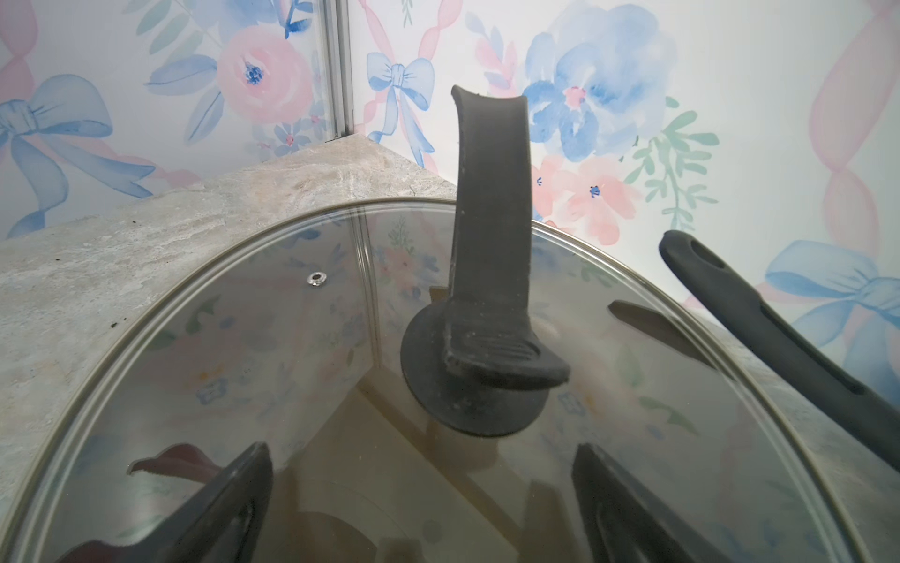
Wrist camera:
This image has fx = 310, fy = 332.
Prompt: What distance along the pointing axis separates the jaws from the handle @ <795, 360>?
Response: 8.1 cm

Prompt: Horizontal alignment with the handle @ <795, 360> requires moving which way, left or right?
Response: Right

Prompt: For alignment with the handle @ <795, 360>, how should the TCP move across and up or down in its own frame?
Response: Right: 20.6 cm, down: 2.9 cm

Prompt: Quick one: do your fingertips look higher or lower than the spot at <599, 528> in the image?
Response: Higher

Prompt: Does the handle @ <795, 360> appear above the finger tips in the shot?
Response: Yes

